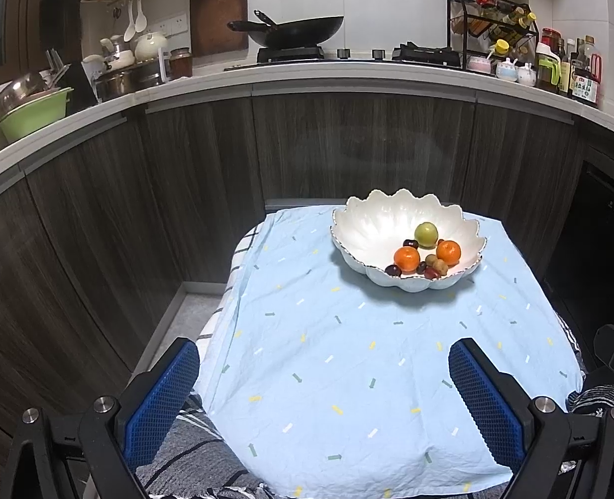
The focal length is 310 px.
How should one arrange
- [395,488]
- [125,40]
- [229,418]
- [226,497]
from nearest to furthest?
[226,497]
[395,488]
[229,418]
[125,40]

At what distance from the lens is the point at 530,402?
60 mm

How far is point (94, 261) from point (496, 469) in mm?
906

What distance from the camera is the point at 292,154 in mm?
810

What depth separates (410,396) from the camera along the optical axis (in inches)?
12.85

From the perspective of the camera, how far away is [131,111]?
0.74 meters

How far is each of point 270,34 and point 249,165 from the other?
1.425ft

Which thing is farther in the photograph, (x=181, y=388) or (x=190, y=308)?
(x=190, y=308)

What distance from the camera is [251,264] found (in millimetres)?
548

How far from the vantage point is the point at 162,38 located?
999 mm

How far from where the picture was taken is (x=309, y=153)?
80.2cm

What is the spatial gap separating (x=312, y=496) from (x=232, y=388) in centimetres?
16.8

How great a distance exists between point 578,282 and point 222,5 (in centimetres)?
169.2

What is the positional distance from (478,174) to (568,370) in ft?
2.03

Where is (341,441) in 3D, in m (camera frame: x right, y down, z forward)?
(0.035, 0.211, 0.288)

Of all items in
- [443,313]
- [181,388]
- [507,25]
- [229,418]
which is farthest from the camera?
[507,25]

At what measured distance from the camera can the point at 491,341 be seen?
14.76 inches

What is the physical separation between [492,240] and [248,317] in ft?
1.69

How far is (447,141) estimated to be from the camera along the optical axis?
28.46 inches

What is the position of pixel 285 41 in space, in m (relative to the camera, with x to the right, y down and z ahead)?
(-0.076, -0.662, 0.811)

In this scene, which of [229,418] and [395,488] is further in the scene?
[229,418]

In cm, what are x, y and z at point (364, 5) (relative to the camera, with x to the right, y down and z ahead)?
(22.1, -100.5, 94.5)
